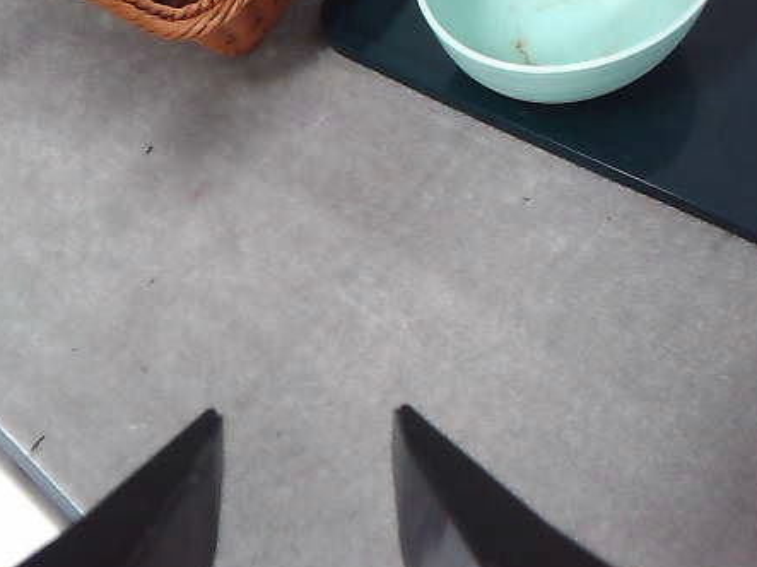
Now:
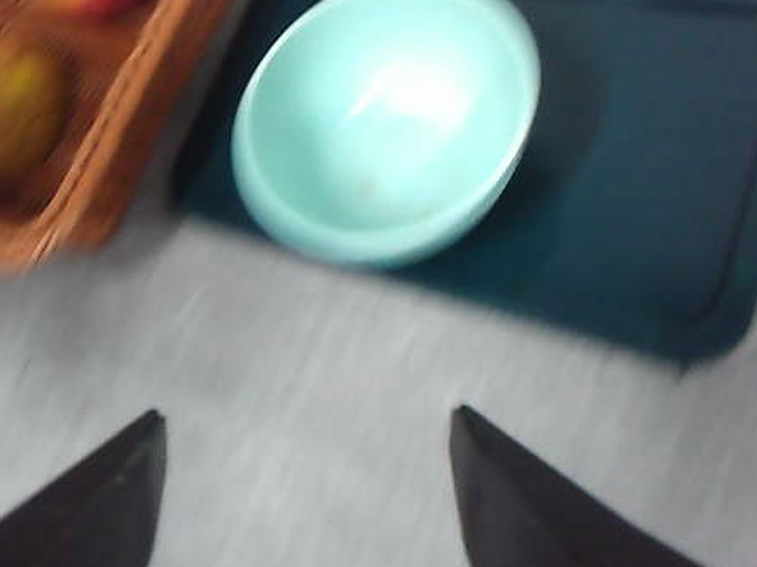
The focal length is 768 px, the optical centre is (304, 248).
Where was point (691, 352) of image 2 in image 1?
out of view
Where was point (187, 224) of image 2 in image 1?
[326, 55]
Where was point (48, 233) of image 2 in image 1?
[208, 16]
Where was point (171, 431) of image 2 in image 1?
[277, 226]
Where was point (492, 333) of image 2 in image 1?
[612, 198]
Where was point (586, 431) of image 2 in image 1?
[686, 298]
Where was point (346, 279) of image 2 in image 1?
[477, 125]
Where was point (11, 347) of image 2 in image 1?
[137, 130]
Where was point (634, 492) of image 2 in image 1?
[720, 359]
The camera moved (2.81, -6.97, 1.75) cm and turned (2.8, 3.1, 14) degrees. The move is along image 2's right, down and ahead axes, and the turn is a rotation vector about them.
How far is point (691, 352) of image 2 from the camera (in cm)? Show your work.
Same point in image 1: out of view, so can't triangulate
Depth ≈ 28.4 cm
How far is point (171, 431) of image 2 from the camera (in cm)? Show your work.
Same point in image 1: (277, 226)
Lens distortion: small
With the camera's turn undone = (277, 226) rotated by (-2.8, -3.1, -14) degrees = (236, 275)
Shift in y = 275 - 431 = -156 px
Pixels from centre = 275 - 248 = 27 px
Depth = (focal length * move down - pixels from centre * move ahead) / shift = (768 * (-6.97) - 27 * 1.75) / (-156) = (-5352.96 - 47.25) / (-156) = -5400.21 / (-156) = 34.6 cm
